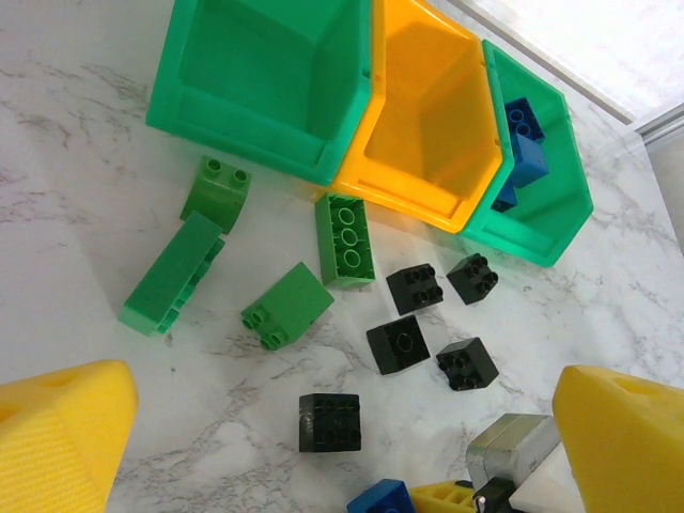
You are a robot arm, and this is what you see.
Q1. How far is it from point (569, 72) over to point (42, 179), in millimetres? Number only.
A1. 751

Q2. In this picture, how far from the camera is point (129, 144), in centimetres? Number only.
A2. 25.5

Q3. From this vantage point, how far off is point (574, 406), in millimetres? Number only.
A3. 88

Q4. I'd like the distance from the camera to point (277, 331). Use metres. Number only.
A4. 0.234

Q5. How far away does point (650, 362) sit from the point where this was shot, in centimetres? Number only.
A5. 48.8

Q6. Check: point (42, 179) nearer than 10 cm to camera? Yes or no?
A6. No

